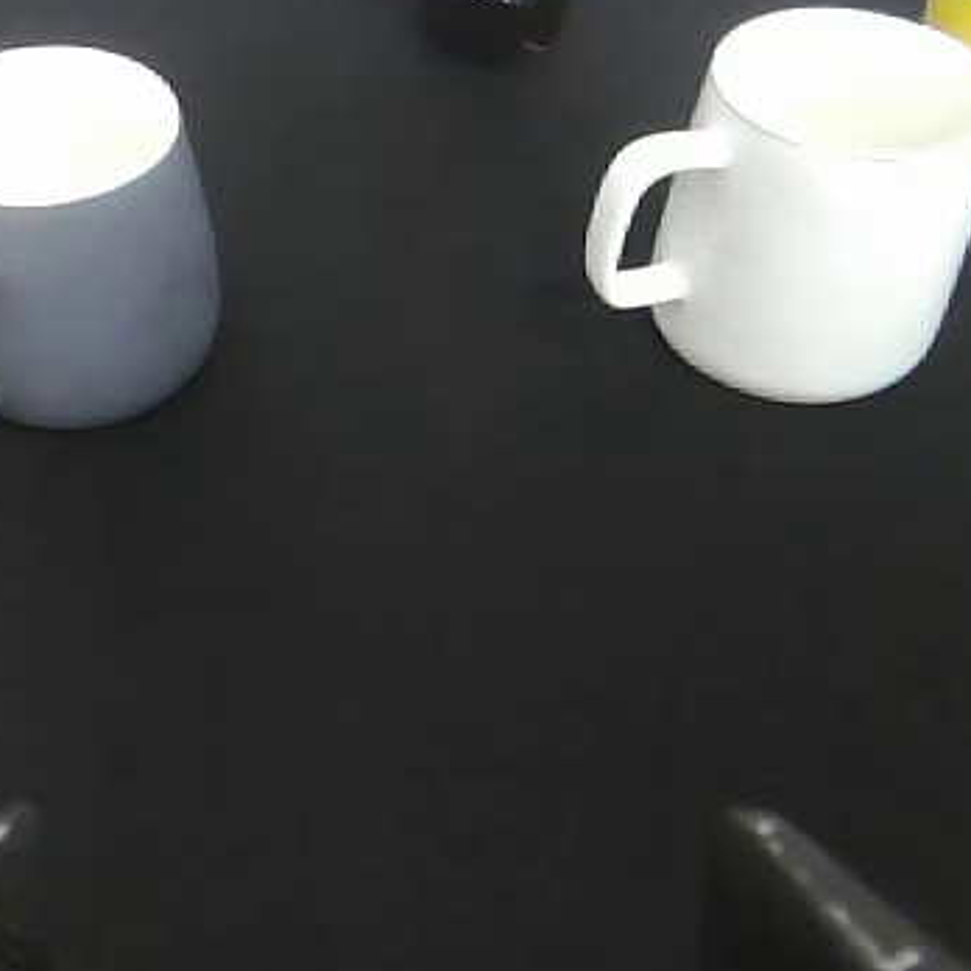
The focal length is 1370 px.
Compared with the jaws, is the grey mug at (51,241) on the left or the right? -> left
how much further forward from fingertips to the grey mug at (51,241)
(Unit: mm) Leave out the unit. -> 266
